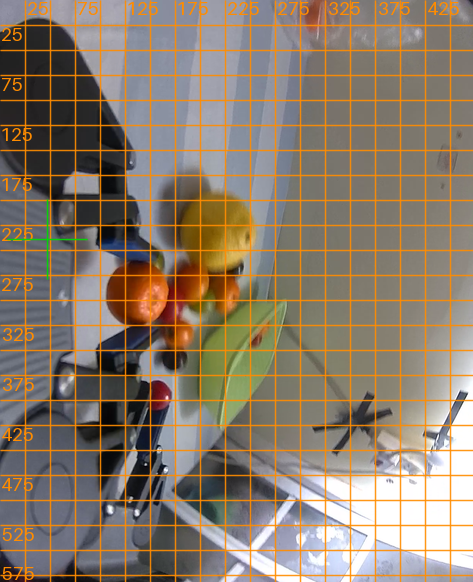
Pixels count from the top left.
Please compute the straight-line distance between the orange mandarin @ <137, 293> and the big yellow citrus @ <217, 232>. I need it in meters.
0.099 meters
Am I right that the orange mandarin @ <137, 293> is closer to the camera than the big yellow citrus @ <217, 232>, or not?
yes
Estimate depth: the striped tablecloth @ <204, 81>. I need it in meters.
0.180 meters
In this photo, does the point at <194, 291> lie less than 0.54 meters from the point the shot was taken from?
yes
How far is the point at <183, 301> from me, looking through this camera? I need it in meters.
0.245 meters
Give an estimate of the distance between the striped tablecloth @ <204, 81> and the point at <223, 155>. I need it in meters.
0.075 meters
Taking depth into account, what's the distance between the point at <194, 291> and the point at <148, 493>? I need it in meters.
0.194 meters
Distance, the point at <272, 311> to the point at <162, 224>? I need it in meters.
0.213 meters
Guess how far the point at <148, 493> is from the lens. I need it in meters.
0.200 meters
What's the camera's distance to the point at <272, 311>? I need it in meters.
0.381 meters
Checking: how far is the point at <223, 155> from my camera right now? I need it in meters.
0.241 meters
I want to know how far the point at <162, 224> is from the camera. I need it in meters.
0.214 meters
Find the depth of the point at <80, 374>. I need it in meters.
0.062 meters
